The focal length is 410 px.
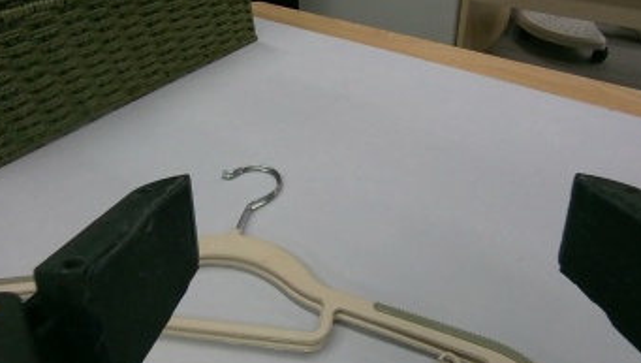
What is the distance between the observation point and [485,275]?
25.5 cm

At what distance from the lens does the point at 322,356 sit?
22.8 cm

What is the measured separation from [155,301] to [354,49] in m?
0.478

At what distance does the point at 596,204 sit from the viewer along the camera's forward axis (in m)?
0.081

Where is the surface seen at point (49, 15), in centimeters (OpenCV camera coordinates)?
(-23.8, -14.6, 36.4)

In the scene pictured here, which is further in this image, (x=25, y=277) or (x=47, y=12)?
(x=47, y=12)

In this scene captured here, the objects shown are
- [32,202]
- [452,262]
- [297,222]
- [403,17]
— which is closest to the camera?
[452,262]

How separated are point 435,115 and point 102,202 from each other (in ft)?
0.990

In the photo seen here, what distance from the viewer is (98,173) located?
365 mm

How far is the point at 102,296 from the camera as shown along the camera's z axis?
63 mm

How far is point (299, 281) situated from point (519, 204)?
0.171m

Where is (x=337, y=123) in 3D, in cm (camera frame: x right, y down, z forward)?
(1.7, -5.7, 39.4)

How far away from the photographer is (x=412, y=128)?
37.7cm

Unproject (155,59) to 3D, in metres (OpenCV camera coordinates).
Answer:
(-0.181, -0.135, 0.453)

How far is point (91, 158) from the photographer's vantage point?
1.256 feet

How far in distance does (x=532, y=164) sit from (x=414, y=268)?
0.147 meters

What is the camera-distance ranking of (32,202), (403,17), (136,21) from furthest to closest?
(403,17)
(136,21)
(32,202)

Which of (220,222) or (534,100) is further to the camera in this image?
(534,100)

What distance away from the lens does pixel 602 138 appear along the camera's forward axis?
0.341 meters

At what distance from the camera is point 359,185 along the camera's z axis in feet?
1.070

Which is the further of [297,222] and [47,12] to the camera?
[47,12]

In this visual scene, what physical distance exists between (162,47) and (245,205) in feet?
0.795

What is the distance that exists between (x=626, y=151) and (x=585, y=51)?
1.673 m
